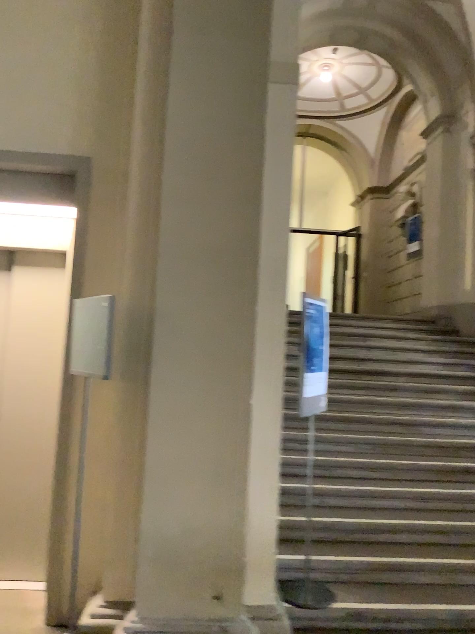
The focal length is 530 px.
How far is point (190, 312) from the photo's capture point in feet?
8.93

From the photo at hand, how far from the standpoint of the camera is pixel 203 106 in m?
2.81

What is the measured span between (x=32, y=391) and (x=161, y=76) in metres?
2.17

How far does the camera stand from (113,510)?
2.81 metres

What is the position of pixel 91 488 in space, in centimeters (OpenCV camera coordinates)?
(-83, 101, 301)

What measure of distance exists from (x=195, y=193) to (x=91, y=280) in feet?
2.81

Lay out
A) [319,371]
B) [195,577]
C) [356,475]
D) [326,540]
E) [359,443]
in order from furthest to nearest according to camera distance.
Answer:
[359,443] > [356,475] > [326,540] > [319,371] > [195,577]

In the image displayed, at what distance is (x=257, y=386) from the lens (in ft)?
9.04

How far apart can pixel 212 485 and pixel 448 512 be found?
7.43 feet

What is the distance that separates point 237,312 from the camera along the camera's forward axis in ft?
8.95

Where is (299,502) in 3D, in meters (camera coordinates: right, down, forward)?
(0.46, 1.40, 3.83)

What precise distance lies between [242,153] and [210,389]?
1.25m

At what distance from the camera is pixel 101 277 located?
3098 millimetres

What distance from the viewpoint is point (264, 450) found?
2785 mm

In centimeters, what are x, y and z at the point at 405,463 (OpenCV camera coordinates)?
(145, 131, 453)

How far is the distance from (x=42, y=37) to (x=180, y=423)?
2472 mm

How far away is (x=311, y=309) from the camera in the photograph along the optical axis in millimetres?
3254

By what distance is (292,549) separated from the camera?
344cm

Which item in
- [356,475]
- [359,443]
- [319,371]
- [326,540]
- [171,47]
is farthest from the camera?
[359,443]

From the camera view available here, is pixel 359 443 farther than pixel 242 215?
Yes

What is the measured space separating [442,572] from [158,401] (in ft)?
7.36

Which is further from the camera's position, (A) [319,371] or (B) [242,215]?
(A) [319,371]

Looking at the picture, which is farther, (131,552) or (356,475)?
(356,475)
